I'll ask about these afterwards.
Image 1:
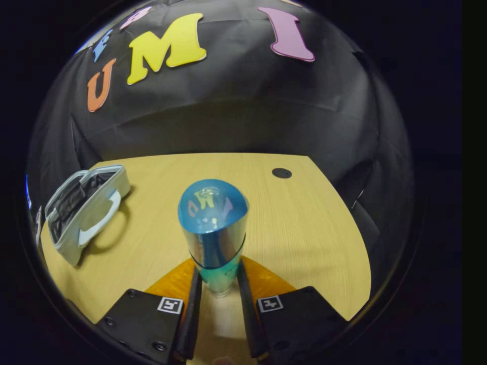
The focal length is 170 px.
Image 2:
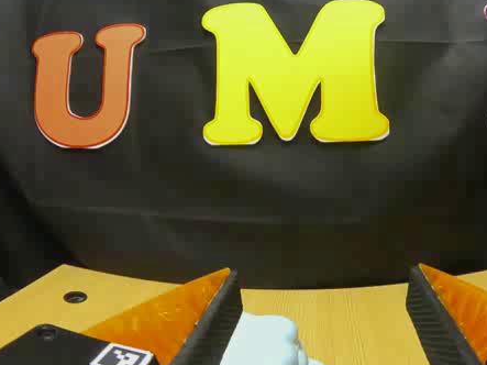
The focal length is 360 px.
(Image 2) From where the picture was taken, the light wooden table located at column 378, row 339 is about 475 millimeters away.
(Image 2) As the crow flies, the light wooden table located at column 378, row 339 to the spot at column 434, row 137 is 403 millimeters.
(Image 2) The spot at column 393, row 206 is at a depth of 578 millimeters.
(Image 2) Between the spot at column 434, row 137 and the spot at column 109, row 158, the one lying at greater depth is the spot at column 109, row 158.
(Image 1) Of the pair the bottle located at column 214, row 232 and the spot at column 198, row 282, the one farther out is the spot at column 198, row 282.
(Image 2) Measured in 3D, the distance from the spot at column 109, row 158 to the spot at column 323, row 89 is 444 millimeters.
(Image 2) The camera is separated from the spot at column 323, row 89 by 555 millimeters.
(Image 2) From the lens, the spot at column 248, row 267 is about 670 millimeters away.
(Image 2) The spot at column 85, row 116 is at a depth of 665 millimeters.
